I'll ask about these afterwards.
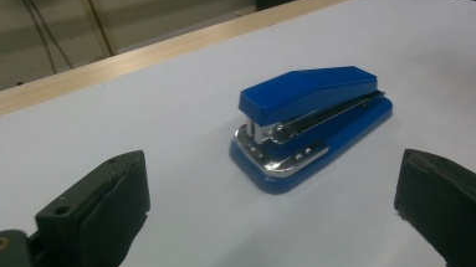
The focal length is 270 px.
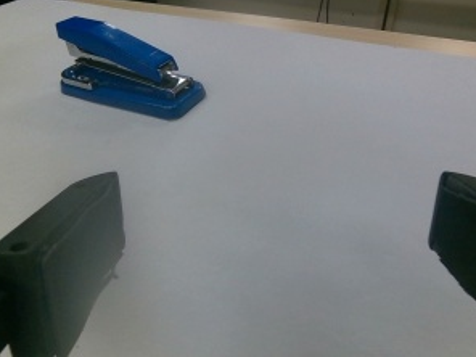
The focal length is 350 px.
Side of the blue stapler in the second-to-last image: right.
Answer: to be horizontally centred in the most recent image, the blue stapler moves right.
